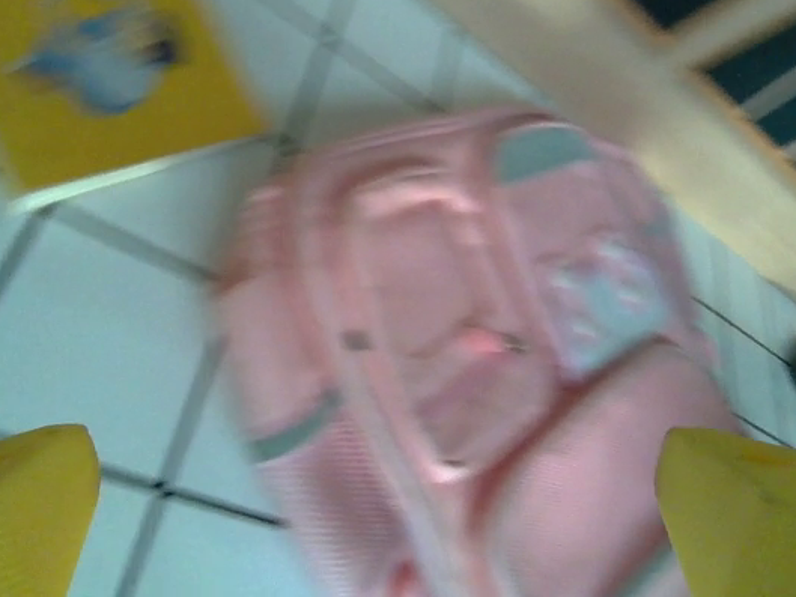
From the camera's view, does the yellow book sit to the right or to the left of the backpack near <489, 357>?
Left
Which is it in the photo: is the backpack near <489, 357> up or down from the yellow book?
Down
